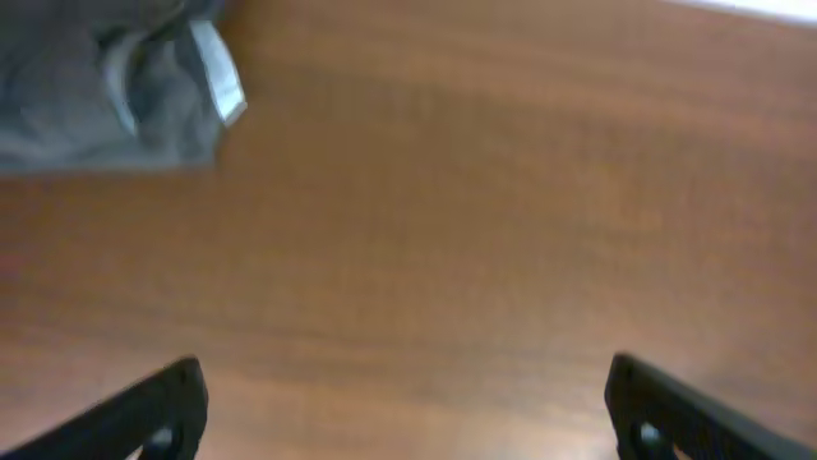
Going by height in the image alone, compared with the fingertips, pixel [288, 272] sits higher.
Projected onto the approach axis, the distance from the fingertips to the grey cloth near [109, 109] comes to 24.8 centimetres.
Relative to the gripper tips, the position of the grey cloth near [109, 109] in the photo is higher.
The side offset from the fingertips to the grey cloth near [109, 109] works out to 22.7 centimetres left.
